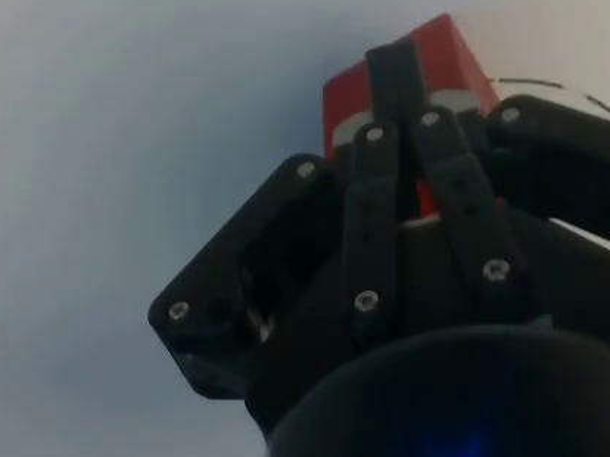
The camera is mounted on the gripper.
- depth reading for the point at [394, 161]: 17.1 cm
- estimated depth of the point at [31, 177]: 33.9 cm
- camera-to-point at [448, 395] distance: 11.2 cm
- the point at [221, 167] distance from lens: 33.4 cm
